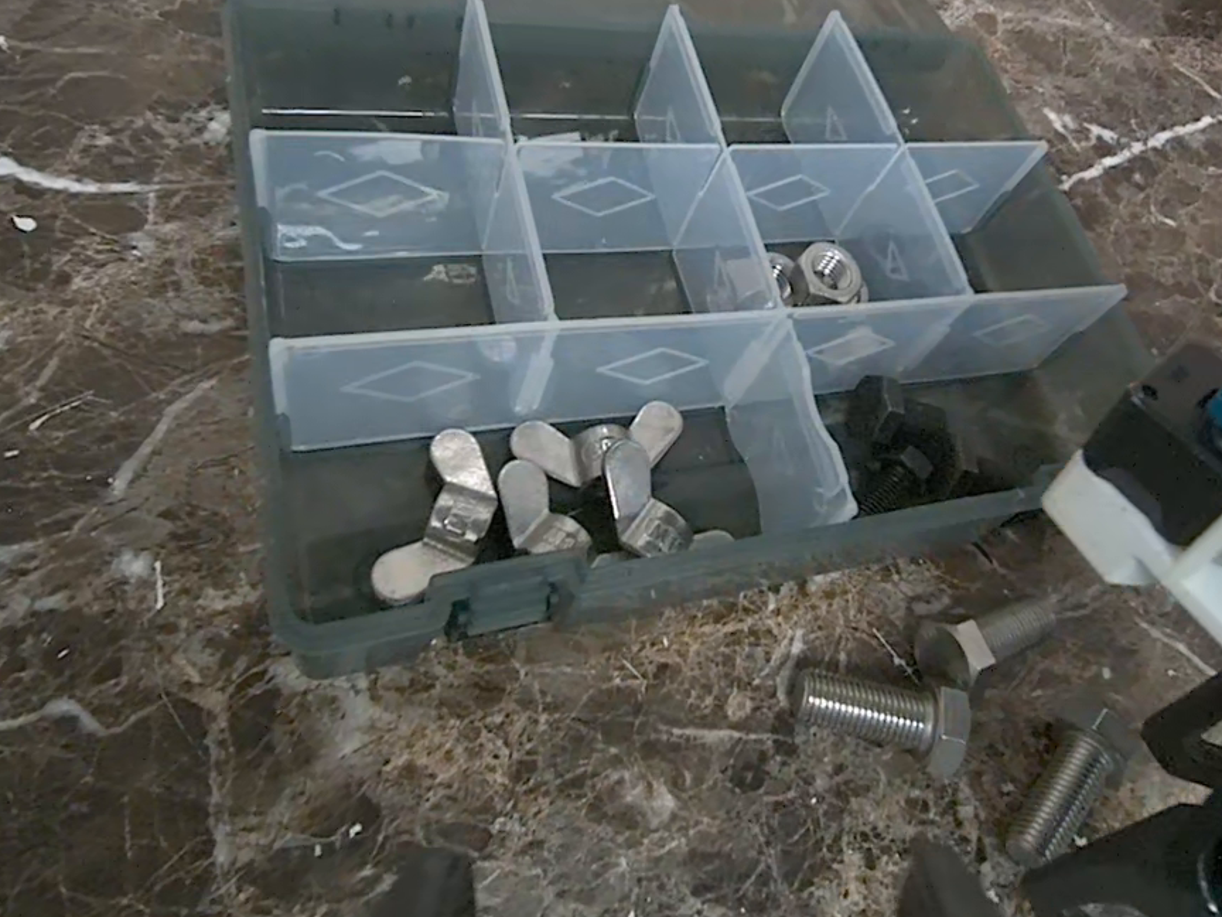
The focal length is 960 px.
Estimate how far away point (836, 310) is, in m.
0.30
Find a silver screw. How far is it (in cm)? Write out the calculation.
Position in the image: (922, 723)
Edge pixels: (795, 712), (967, 736)
Size in the image = √((967 − 795)² + (736 − 712)²) = 174 px
Real size ≈ 5.0 cm
Distance = focal length × real size / size in the image = 960 × 5.0 / 174 = 27.6 cm
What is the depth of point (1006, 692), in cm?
31.6
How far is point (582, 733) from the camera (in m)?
0.27
